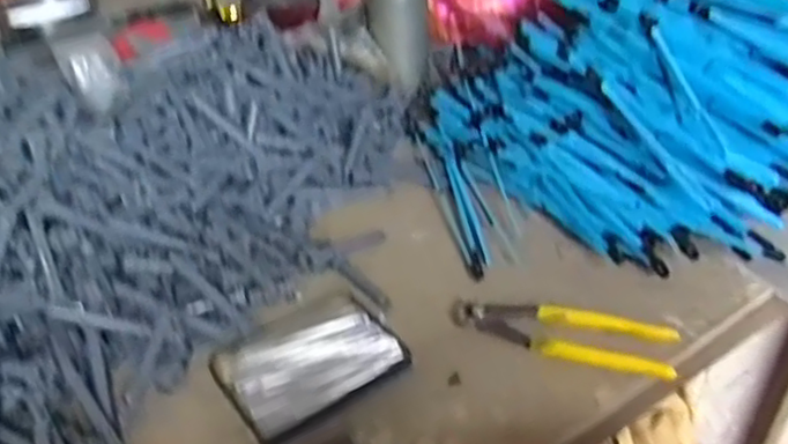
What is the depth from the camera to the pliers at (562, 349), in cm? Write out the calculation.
Edge pixels: (453, 319), (670, 365)
Physical span across the line of sight: about 17.2 cm
Span in the image = sqrt((670 - 453)^2 + (365 - 319)^2) = 222 px
Focal length: about 760 px
Distance from the camera = focal length * physical span / span in the image = 760 * 17.2 / 222 = 58.9 cm
